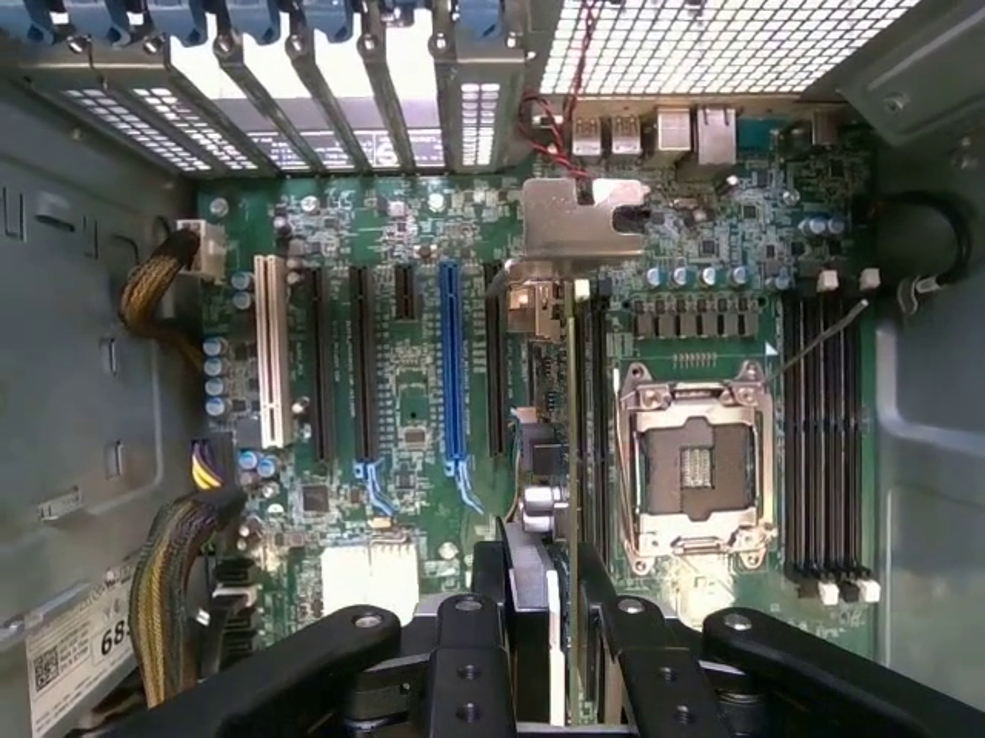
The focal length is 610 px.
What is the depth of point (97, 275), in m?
0.217
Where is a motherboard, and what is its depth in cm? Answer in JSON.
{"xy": [391, 388], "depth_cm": 28.4}
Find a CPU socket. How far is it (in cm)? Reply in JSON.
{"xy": [696, 438], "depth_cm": 28.9}
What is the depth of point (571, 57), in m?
0.214
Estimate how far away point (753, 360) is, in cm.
28.9
